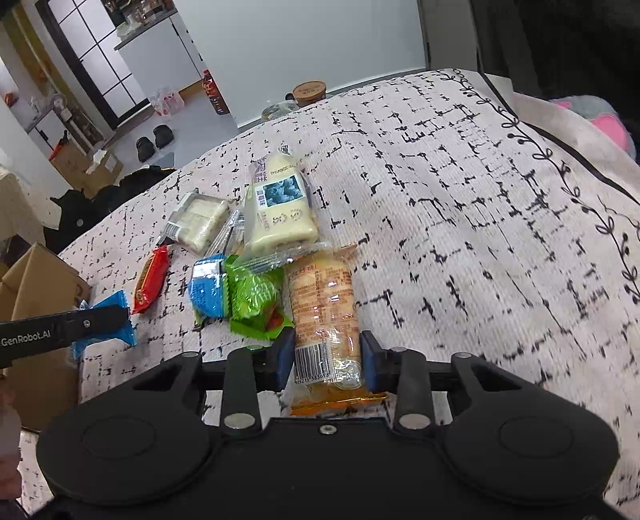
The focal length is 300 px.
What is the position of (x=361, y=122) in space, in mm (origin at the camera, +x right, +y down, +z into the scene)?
(33, -140, 271)

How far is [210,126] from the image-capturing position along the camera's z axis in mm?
1470

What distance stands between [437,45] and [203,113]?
1.429m

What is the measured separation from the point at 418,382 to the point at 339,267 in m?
0.091

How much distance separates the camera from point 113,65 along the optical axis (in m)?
1.798

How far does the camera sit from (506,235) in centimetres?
17.4

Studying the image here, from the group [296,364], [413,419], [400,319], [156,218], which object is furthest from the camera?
[156,218]

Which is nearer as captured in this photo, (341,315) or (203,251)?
(341,315)

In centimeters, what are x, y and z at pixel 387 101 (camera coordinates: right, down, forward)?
(6.3, -17.3, 28.1)

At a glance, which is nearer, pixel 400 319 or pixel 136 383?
pixel 136 383

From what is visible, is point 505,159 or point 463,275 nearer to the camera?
point 463,275

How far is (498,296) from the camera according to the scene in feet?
0.447

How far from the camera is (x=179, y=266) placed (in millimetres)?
256

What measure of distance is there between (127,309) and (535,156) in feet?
1.084

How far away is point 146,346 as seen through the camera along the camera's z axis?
8.63 inches

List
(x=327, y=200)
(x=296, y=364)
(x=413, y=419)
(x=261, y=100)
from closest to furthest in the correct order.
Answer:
(x=413, y=419) < (x=296, y=364) < (x=327, y=200) < (x=261, y=100)

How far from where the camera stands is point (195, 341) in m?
0.209

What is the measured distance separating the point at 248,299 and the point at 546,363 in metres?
0.169

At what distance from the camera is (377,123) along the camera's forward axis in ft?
0.876

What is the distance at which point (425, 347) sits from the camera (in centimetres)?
15.6

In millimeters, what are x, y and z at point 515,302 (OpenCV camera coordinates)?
(97, 20, 132)

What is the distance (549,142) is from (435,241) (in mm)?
161

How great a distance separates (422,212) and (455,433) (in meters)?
0.150
